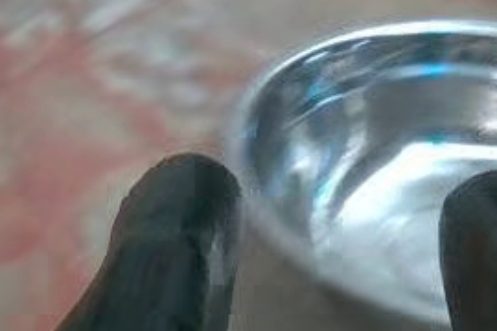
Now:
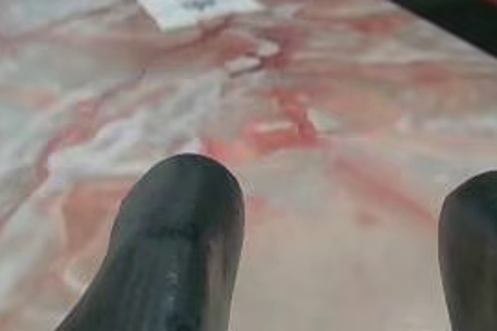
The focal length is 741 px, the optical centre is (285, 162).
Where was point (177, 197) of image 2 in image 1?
on the gripper
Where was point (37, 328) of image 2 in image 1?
[161, 22]
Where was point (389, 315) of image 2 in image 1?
hidden
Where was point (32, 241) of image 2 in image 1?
out of view
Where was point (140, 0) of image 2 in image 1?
out of view
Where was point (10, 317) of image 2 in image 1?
[142, 14]
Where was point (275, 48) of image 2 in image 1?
out of view
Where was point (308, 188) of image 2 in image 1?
out of view
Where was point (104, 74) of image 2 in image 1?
out of view
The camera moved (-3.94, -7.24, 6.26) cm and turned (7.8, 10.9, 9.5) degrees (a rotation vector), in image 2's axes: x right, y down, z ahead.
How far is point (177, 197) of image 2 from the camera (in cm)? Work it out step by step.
In image 1: it moves with the camera, so can't triangulate
Estimated depth ≈ 9.0 cm
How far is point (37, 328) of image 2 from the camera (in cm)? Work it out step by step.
In image 1: (161, 22)
Lens distortion: small
With the camera's turn undone = (161, 22) rotated by (-7.8, -10.9, -9.5) degrees = (-1, 155)
Parallax in y = 155 − 328 = -173 px
Pixels from centre = 155 − 162 = -7 px
Depth = (focal length × move down − pixels from centre × move ahead) ÷ parallax = (741 × (-7.24) − (-7) × 6.26) ÷ (-173) = (-5364.84 − (-43.82)) ÷ (-173) = -5321.02 ÷ (-173) = 30.8 cm
